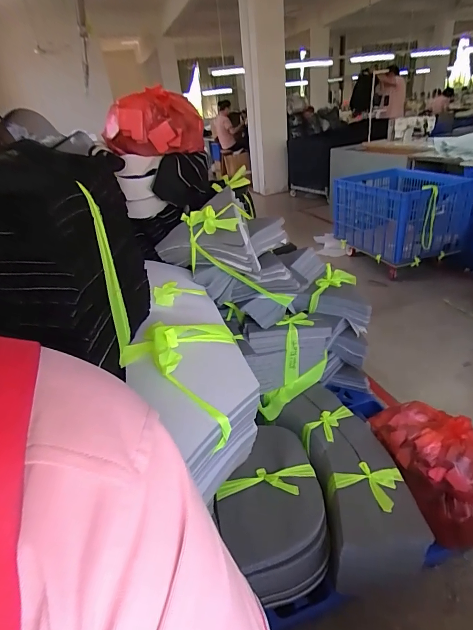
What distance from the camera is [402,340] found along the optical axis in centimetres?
210.0

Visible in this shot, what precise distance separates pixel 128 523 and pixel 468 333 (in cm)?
225.2

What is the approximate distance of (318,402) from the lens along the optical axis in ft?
3.91

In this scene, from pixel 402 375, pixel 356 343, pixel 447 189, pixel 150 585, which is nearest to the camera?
pixel 150 585

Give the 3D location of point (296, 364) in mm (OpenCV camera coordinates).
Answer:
(204, 170, 1256)

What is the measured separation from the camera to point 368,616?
0.95 m

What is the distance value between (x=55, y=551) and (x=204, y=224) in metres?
1.03

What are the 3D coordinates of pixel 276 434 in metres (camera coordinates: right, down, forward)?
(0.119, 0.352, 1.079)

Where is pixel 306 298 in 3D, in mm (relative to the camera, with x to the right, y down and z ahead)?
(266, -64, 1397)

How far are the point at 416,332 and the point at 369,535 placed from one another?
1.54 m

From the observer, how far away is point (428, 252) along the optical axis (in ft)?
8.26

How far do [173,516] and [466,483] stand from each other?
37.11 inches

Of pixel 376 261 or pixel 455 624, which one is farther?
pixel 376 261

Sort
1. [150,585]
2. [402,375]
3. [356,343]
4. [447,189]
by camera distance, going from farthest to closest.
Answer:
[447,189] → [402,375] → [356,343] → [150,585]

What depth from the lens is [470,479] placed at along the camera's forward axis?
0.86 m

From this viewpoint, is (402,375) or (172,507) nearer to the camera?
(172,507)

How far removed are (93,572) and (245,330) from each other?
45.37 inches

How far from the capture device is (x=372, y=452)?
39.77 inches

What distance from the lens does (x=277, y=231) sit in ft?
3.86

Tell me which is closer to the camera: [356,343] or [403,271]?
[356,343]

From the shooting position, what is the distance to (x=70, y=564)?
13.1 centimetres

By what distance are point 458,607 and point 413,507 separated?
333mm

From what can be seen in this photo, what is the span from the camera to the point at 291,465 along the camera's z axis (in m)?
1.00
